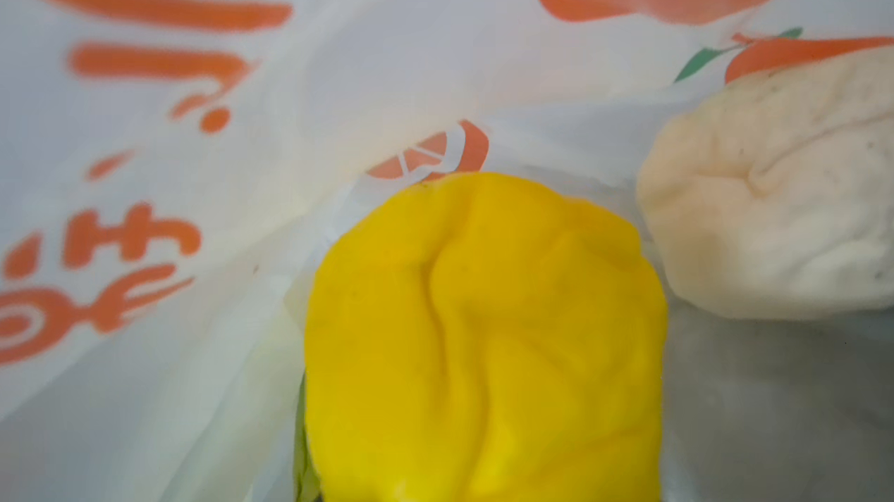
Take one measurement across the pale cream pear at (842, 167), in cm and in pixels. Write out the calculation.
Real span ≈ 5.7 cm
Endpoints: (825, 58), (866, 310)
Apparent span = √((866 − 825)² + (310 − 58)²) = 255 px
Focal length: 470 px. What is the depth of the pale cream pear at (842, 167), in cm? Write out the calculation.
Depth = focal length × real span / apparent span = 470 × 5.7 / 255 = 10.5 cm
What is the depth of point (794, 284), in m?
0.110
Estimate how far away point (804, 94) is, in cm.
11.1
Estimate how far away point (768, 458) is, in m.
0.140
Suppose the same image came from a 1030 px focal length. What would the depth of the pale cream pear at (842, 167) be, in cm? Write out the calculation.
Depth = focal length × real span / apparent span = 1030 × 5.7 / 255 = 23.0 cm
